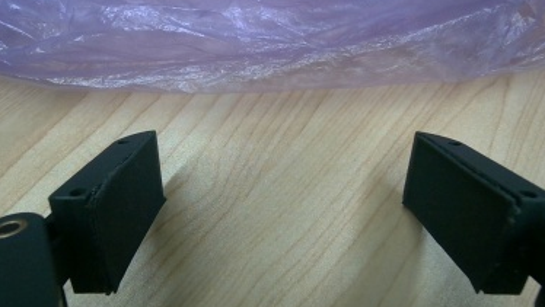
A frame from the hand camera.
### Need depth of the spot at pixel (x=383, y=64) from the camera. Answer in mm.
127 mm.

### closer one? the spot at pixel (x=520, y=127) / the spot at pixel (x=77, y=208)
The spot at pixel (x=77, y=208).

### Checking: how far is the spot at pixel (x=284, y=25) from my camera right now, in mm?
122 mm.

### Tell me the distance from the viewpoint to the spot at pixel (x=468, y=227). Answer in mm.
71 mm.

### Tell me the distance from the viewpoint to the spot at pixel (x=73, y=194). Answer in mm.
60 mm.

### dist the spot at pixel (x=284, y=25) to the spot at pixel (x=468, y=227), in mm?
92 mm.

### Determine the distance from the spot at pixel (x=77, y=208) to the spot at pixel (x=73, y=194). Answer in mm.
4 mm.

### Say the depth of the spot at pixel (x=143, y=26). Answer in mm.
119 mm.

